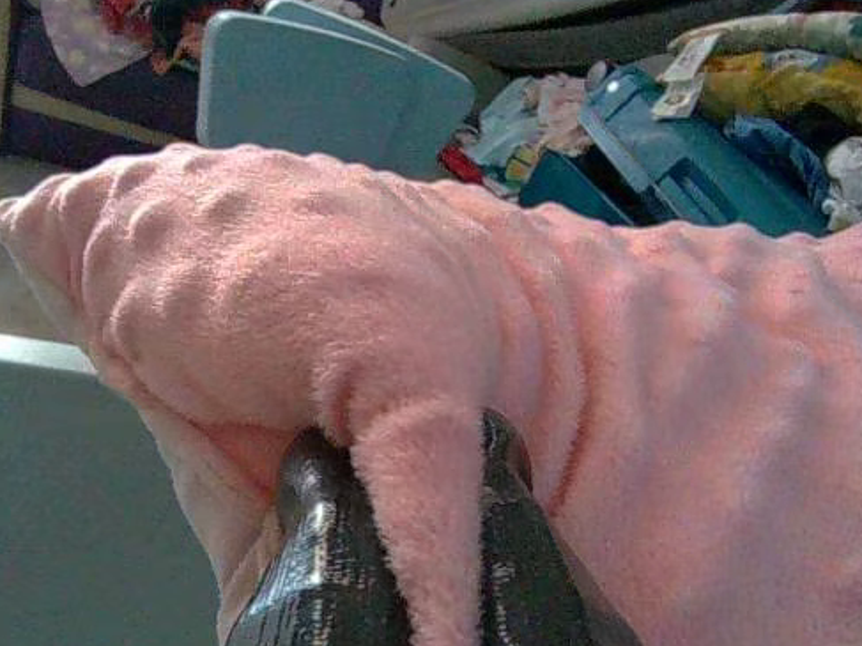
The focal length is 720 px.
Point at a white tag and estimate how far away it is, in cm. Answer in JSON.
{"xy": [687, 66], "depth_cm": 90.1}
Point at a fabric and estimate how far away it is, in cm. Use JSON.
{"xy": [707, 386], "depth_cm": 12.4}
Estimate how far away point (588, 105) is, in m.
0.99
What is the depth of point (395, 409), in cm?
7.2
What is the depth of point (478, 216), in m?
0.15
